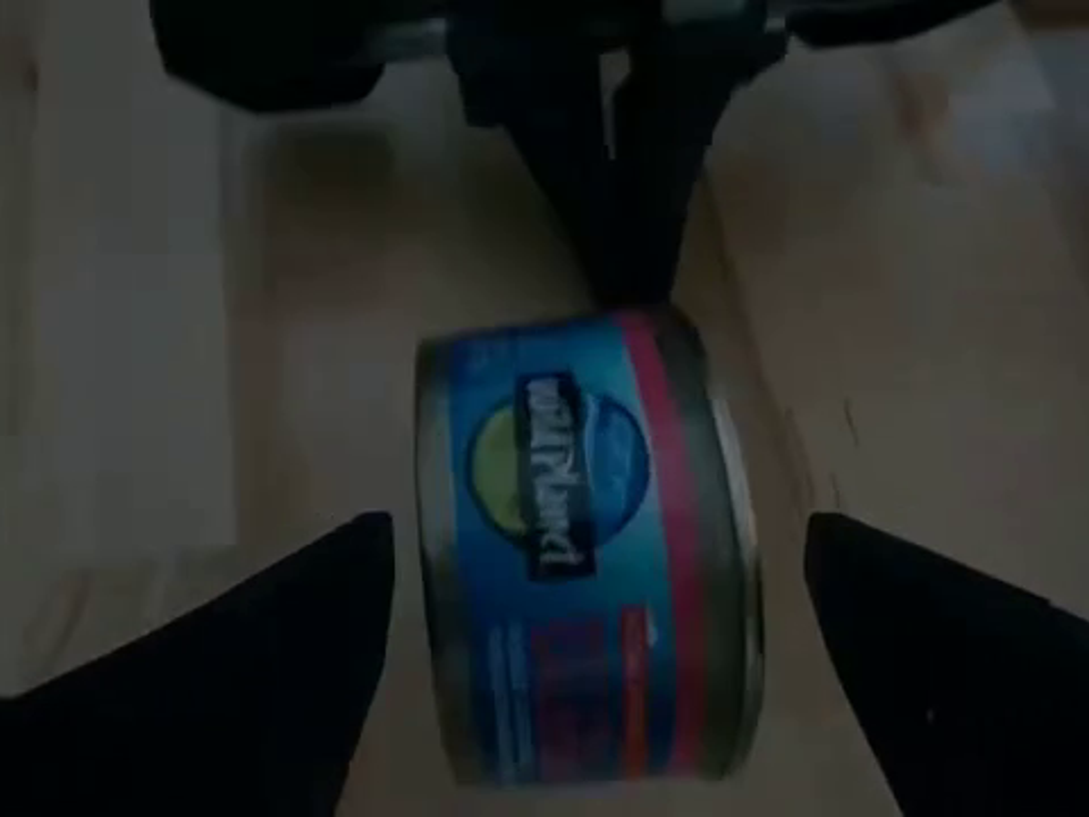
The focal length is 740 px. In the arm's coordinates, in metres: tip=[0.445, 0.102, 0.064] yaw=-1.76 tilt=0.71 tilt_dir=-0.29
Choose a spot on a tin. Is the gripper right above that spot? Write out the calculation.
Tin: at (577, 534)
Where the gripper would land: (605, 537)
Offset right in the picture ~ -0.006 m
Offset up in the picture ~ -0.001 m
Picture right, in the arm's axes = (cos(yaw), sin(yaw)) = (cos(-1.76), sin(-1.76)) = (-0.188, -0.982)
Picture up, in the arm's axes = (-sin(yaw), cos(yaw)) = (0.982, -0.188)
Move = offset right * picture right + offset up * picture up = -0.006 * (-0.188, -0.982) + (-0.001) * (0.982, -0.188) = (0.000, 0.006) m
New position = tip + move = (0.445, 0.102) + (0.000, 0.006) = (0.445, 0.108) m
Length of the move = sqrt(0.000**2 + 0.006**2) = 0.006 m
Lined up (within 0.02 m)? 0.006 < 0.02, so yes
